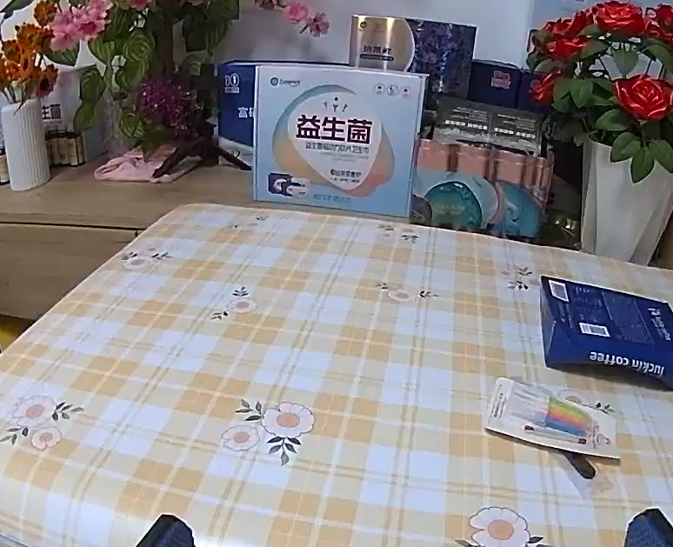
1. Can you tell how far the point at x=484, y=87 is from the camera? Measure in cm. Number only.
92.1
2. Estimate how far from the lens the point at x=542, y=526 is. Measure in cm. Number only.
29.7
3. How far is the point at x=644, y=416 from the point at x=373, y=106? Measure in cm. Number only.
60.3
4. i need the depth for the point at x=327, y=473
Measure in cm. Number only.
34.0
